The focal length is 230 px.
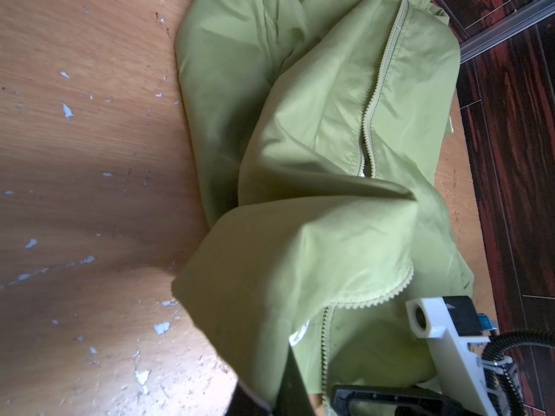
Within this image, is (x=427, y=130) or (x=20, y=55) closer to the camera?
(x=20, y=55)

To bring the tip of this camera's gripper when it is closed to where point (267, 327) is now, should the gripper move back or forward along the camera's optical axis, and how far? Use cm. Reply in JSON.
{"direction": "back", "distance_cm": 2.0}

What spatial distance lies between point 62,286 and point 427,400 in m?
0.251

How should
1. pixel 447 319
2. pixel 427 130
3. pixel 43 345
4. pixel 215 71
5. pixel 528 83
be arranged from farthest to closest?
1. pixel 528 83
2. pixel 427 130
3. pixel 447 319
4. pixel 215 71
5. pixel 43 345

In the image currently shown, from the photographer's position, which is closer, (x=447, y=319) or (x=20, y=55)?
(x=20, y=55)

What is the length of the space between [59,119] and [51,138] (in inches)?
0.45

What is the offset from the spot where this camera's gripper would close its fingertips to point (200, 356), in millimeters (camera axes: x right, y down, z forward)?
(-47, 40, 59)

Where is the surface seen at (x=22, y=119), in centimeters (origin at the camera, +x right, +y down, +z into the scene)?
(-13.5, -4.4, 11.8)

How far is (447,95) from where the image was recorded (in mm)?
284

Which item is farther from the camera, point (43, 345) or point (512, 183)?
point (512, 183)

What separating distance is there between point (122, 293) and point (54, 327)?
0.031 m

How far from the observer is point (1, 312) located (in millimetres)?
103

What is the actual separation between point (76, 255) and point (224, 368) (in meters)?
0.115

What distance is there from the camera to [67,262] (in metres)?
0.119

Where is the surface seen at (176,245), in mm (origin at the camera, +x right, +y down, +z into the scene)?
(-69, 24, 154)

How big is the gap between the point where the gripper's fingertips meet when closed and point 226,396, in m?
0.099

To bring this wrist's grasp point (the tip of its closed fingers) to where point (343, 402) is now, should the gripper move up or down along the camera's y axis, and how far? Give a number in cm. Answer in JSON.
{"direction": "down", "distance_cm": 9.4}

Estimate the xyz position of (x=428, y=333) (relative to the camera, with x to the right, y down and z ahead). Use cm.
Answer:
(13.2, 10.4, 20.9)

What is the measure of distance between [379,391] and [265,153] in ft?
0.636

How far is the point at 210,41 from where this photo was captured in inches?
6.91

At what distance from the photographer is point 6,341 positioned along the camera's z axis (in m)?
0.102

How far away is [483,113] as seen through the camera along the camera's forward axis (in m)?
0.623

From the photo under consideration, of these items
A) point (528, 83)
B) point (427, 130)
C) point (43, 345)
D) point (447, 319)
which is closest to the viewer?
point (43, 345)

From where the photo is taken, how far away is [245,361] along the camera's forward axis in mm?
69

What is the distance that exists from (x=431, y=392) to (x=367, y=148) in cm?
20.0

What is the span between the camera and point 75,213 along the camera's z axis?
12.5cm

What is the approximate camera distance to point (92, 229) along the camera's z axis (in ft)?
0.420
